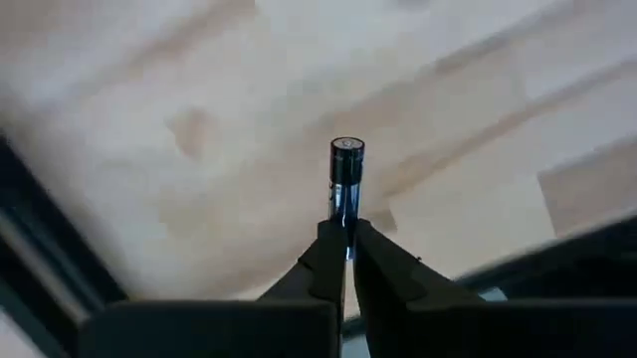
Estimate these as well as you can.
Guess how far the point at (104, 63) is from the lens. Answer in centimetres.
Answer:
18.6cm
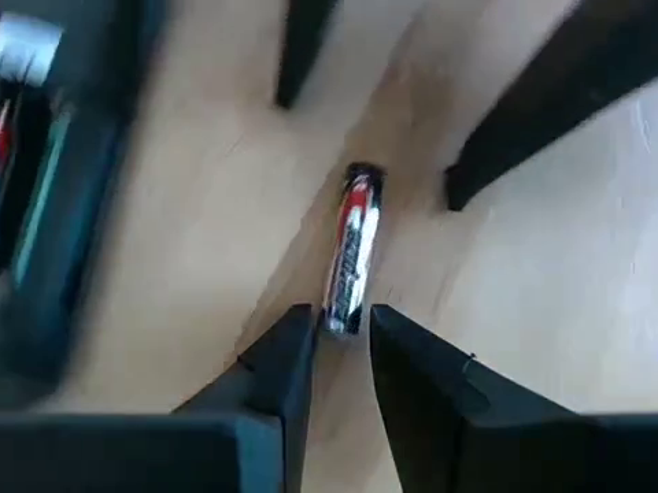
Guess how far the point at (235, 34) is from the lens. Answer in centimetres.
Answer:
12.4cm
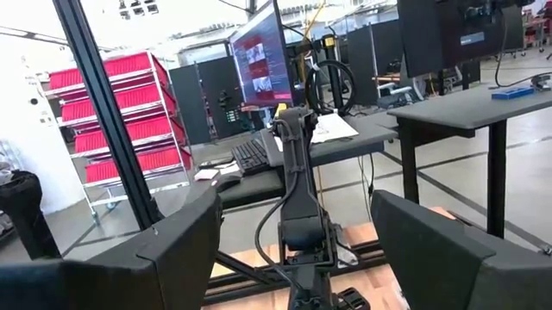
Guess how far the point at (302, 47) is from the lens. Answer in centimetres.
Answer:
132.2cm
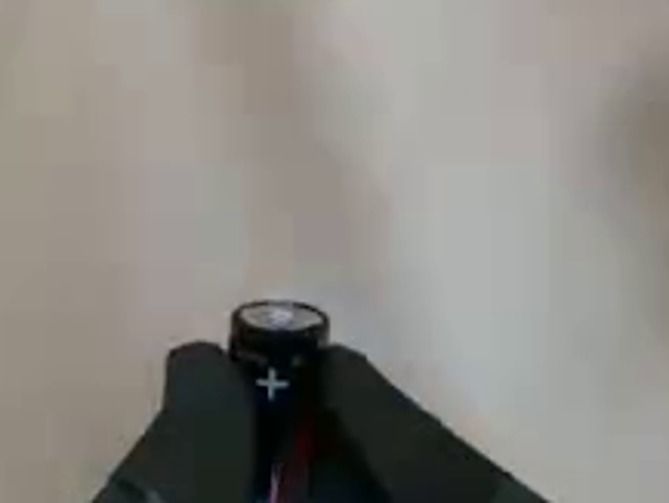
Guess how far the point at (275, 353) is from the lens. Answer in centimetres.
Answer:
9.7cm
